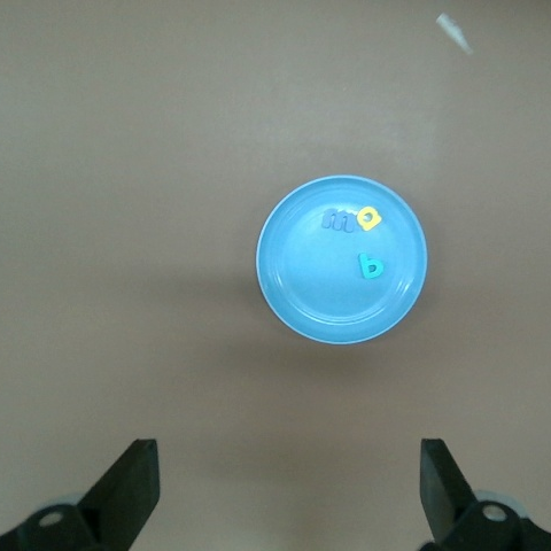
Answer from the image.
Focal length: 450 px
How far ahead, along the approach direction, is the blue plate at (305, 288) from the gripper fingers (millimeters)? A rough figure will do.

Roughly 373 millimeters ahead of the tips.

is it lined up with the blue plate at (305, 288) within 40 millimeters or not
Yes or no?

Yes

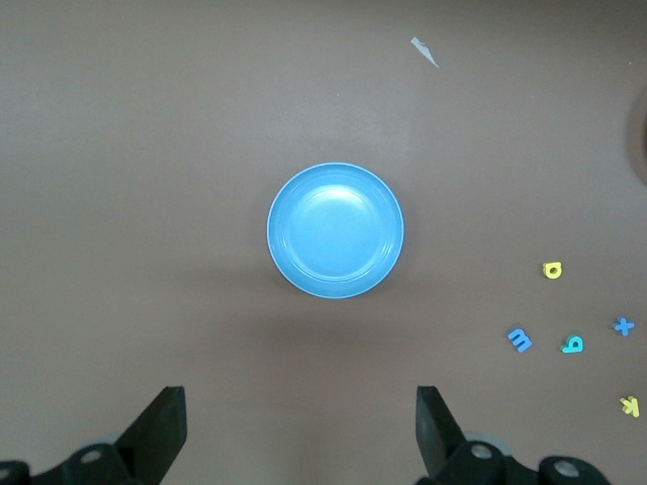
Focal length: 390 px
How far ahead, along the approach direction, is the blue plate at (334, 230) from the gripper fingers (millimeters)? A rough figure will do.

Roughly 421 millimeters ahead of the tips.

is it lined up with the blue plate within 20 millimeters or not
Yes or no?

No

